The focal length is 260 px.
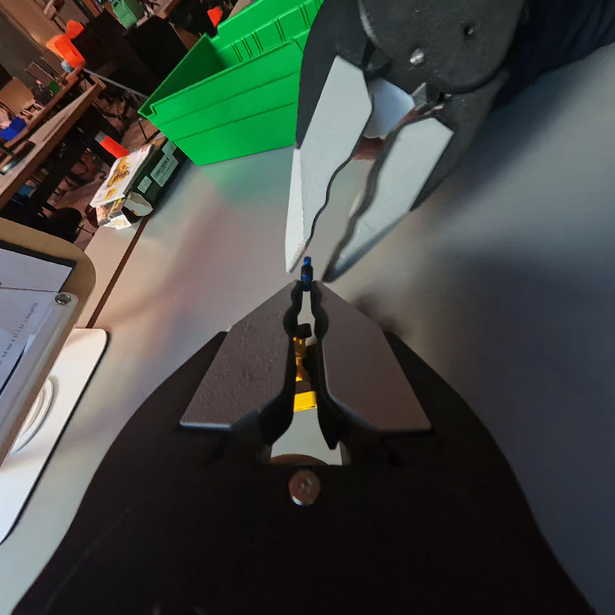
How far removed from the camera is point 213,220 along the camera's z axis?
352 millimetres

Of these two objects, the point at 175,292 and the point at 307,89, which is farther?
the point at 175,292

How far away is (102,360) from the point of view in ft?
1.022

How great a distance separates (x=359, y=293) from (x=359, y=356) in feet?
0.413

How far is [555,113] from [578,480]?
257mm

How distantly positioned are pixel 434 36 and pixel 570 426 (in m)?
0.189

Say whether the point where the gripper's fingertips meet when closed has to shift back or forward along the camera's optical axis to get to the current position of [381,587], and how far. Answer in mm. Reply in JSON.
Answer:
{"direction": "back", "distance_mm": 113}

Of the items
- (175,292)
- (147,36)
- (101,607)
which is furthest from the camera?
(147,36)

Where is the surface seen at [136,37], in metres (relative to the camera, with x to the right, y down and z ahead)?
(-1.509, -2.384, 2.282)

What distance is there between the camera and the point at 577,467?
11.7 cm

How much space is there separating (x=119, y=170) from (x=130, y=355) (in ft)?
1.207

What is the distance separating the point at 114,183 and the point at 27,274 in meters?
0.272

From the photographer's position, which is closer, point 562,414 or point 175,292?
point 562,414

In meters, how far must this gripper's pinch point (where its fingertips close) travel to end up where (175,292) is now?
0.226

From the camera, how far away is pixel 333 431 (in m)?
0.074

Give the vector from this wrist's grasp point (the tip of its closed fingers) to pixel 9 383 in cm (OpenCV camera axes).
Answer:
(-24.8, 7.9, 6.2)

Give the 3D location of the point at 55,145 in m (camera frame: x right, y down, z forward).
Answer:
(-1.373, -0.882, 1.408)

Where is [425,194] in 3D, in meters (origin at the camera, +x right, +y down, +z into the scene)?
(0.063, -0.060, 0.138)

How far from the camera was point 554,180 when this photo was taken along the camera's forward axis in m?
0.180

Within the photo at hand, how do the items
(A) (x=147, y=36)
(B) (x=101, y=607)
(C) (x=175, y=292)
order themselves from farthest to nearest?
(A) (x=147, y=36) → (C) (x=175, y=292) → (B) (x=101, y=607)

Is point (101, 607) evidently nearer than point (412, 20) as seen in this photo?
Yes

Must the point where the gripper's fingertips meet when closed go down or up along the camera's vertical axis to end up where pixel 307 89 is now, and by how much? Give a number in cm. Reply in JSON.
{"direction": "up", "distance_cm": 8.5}

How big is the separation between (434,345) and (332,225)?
0.148m

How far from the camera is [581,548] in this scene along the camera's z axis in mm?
106

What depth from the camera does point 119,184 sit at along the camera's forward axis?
1.436ft

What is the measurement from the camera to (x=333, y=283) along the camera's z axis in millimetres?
220

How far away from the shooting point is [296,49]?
0.242 metres
